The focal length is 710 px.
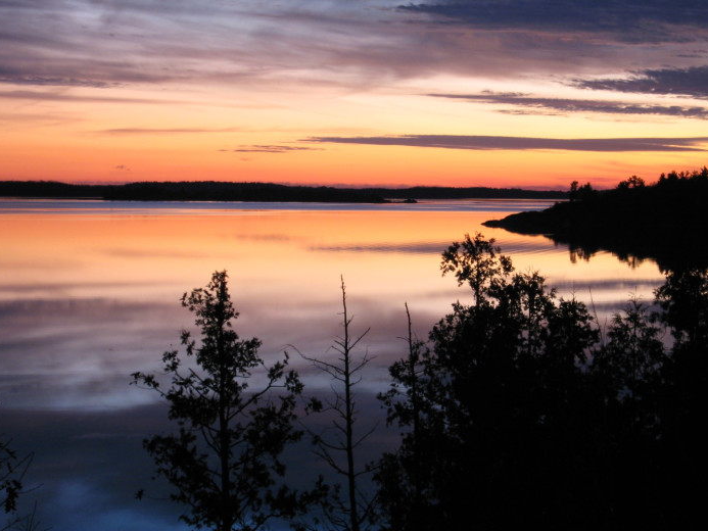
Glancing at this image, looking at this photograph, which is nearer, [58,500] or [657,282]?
[58,500]

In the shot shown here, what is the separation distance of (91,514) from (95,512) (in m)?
0.11

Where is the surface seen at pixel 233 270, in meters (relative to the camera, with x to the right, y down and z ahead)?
(-10.35, 0.40, 61.61)

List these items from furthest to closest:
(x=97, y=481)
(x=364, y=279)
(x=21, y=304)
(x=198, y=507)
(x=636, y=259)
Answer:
(x=636, y=259)
(x=364, y=279)
(x=21, y=304)
(x=97, y=481)
(x=198, y=507)

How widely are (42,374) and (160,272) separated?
31.0m

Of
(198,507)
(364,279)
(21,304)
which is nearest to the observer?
(198,507)

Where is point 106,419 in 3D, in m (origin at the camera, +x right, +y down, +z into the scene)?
(-8.13, 5.06, 23.68)

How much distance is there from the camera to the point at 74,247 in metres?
79.3

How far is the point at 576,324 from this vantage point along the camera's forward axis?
21456 millimetres

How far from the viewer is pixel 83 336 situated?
36.8 metres

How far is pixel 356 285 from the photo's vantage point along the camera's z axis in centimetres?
5367

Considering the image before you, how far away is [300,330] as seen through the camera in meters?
36.9

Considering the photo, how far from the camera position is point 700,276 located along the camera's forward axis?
21.8 meters

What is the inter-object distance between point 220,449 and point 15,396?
11.3 m

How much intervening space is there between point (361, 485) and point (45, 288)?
39.2 meters

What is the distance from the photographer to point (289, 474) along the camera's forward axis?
1995 centimetres

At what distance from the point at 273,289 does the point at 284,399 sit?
33375mm

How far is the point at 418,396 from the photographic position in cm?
1879

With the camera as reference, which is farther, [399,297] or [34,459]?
[399,297]

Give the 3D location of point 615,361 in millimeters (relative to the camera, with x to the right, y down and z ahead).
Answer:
(7200, 2659, 19491)

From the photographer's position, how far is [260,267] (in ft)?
209

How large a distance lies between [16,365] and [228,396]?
56.2 ft

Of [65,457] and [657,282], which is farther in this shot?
[657,282]
